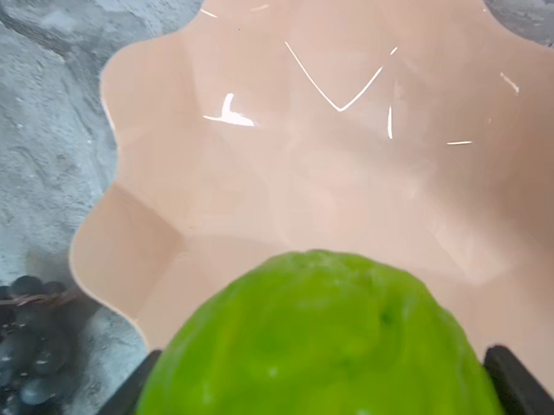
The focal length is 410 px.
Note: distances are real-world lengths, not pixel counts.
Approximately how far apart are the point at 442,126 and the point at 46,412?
0.292 m

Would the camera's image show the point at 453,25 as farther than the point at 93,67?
No

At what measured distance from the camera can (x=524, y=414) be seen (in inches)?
2.94

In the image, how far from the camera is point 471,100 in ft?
0.623

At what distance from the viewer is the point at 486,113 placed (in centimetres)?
18.6

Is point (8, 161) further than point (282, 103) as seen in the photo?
Yes

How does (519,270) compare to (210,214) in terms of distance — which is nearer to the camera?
(519,270)

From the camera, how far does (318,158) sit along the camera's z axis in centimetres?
24.5

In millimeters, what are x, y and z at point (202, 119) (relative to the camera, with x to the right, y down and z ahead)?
(-44, -51, 248)

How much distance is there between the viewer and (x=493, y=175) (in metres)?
0.191

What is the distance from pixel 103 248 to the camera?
0.236 m

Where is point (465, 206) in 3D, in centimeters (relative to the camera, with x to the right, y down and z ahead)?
(9.7, -0.1, 20.4)

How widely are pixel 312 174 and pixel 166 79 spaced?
9.8cm

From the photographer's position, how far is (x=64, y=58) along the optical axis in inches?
13.00

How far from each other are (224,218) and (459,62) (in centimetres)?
15.6

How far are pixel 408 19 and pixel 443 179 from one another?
3.20 inches

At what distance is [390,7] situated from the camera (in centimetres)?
19.1

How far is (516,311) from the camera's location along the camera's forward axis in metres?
0.179

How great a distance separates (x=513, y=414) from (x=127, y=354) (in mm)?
268

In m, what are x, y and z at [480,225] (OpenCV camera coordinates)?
(0.101, 0.008, 0.197)

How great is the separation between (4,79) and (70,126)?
0.273 feet

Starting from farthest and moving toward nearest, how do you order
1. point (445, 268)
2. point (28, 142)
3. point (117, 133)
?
point (28, 142) > point (117, 133) > point (445, 268)

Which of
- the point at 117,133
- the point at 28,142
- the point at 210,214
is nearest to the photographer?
the point at 117,133
